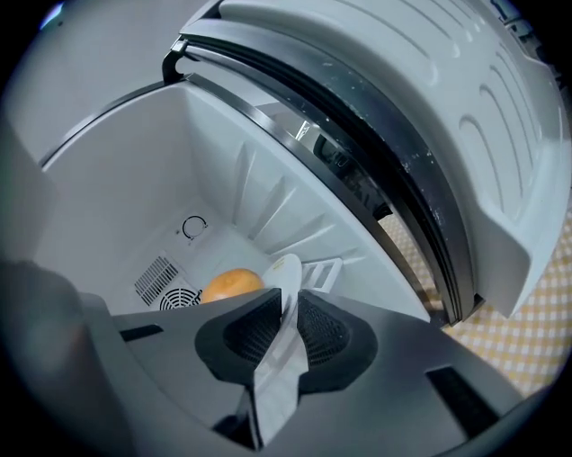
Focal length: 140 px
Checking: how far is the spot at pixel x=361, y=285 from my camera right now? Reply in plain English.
It's 13.7 centimetres away.
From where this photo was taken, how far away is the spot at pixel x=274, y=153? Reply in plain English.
That's 8.6 centimetres.
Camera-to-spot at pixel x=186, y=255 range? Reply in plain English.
About 21.3 centimetres from the camera.
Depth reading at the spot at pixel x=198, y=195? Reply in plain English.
23.3 centimetres from the camera.
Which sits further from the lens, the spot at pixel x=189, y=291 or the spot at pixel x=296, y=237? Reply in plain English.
That would be the spot at pixel x=189, y=291.
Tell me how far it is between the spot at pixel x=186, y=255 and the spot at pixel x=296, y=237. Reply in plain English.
It's about 20.7 centimetres.
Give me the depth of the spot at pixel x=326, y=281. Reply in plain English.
Estimated at 11.7 centimetres.
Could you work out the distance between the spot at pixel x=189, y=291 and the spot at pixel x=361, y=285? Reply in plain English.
Looks like 26.3 centimetres.
